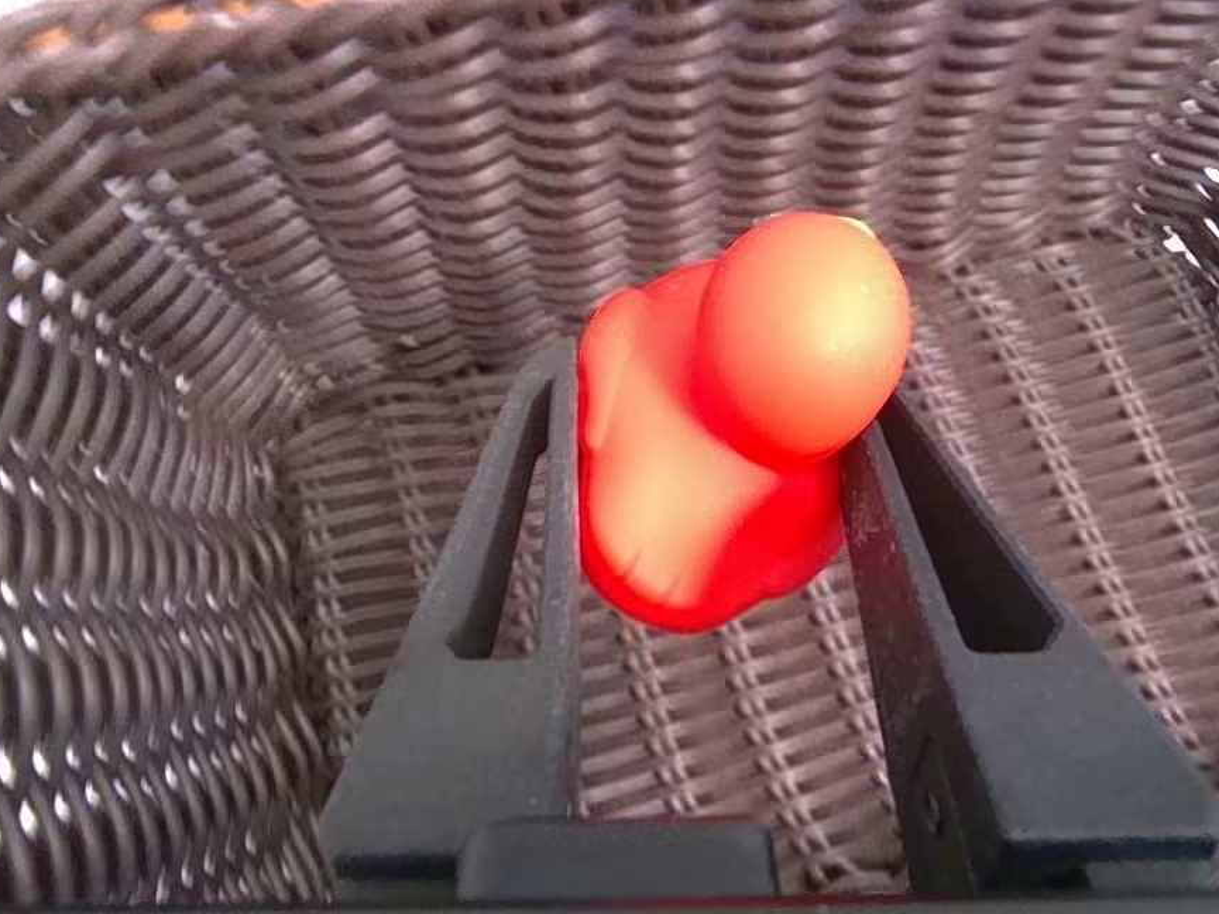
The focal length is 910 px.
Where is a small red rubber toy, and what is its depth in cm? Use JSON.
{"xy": [748, 408], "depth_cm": 9.4}
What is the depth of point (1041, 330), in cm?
22.2
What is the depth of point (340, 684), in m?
0.190
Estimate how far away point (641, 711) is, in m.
0.193
